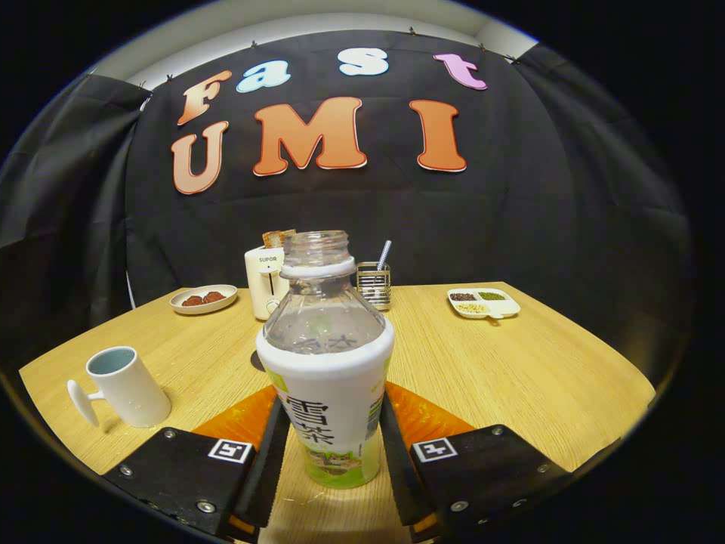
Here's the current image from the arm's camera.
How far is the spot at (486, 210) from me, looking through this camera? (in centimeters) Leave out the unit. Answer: 64.4
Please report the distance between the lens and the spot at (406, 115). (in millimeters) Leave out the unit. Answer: 591
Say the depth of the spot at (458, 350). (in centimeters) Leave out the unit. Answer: 33.5
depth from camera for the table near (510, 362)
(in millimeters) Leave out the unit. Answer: 287
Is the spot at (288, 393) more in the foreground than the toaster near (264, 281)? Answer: Yes
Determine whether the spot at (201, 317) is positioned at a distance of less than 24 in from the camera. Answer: Yes
